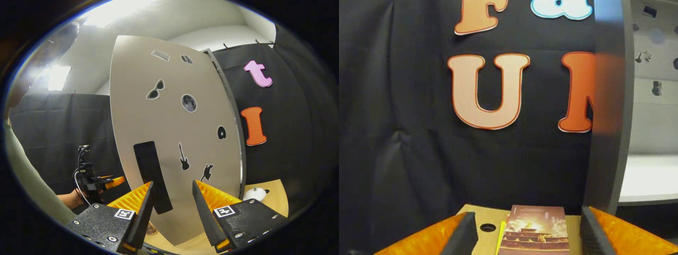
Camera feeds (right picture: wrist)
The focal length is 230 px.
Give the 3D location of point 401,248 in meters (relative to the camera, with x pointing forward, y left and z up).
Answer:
(0.094, 0.059, -0.074)

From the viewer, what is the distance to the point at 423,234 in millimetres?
113

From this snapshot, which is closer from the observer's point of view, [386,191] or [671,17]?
[671,17]

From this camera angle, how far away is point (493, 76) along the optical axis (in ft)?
2.540

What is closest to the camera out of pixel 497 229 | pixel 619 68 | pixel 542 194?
pixel 619 68

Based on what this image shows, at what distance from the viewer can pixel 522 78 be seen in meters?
0.744

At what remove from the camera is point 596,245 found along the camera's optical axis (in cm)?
10.1

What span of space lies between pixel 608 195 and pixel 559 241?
22.0 centimetres

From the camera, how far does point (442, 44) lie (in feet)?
2.627

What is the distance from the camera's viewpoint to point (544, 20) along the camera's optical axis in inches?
27.22

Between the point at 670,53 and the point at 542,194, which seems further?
the point at 542,194

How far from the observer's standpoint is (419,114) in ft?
2.859

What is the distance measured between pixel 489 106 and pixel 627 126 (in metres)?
0.561

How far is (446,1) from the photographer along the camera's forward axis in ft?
2.507

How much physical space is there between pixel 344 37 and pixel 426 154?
2.084 ft

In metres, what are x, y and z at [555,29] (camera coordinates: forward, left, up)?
(0.687, -0.158, 0.378)

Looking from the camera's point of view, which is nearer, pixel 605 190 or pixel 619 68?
pixel 619 68

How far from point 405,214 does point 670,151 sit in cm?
106.3

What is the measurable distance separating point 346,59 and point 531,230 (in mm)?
865

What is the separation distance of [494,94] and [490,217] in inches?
20.60

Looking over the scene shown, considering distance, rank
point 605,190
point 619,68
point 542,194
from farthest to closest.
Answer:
point 542,194, point 605,190, point 619,68

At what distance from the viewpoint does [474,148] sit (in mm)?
872

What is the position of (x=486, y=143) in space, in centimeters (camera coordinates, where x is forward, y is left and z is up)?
(85.0, 8.5, -7.0)
